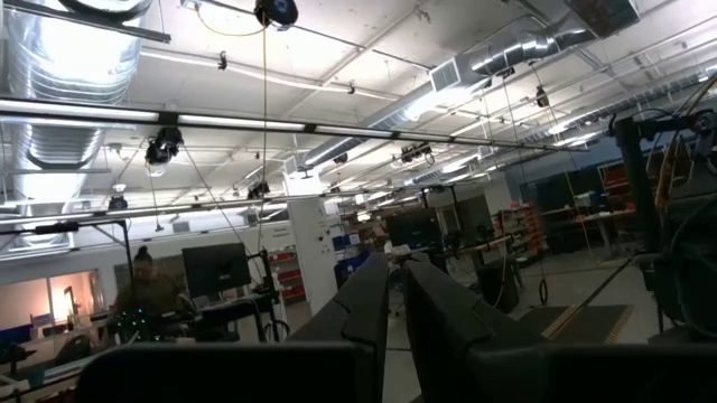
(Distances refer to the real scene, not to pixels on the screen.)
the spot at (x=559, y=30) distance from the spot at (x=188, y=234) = 4.58 m.
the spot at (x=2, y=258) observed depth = 3.96 m.
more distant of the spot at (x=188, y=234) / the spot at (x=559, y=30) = The spot at (x=188, y=234).
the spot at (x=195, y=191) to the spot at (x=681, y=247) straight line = 5.18 m.
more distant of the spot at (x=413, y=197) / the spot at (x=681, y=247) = The spot at (x=413, y=197).
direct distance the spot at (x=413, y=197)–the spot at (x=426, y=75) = 1.77 m.
